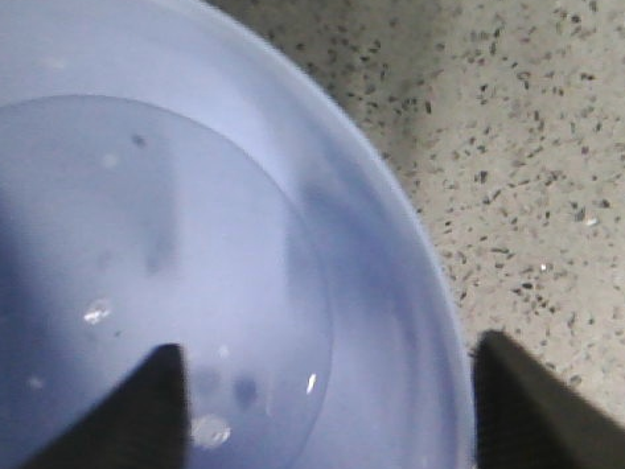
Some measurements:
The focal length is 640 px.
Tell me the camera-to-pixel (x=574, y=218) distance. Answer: About 17.1 cm
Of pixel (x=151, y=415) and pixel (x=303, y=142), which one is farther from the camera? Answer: Pixel (x=303, y=142)
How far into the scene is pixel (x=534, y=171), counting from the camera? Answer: About 16.9 cm
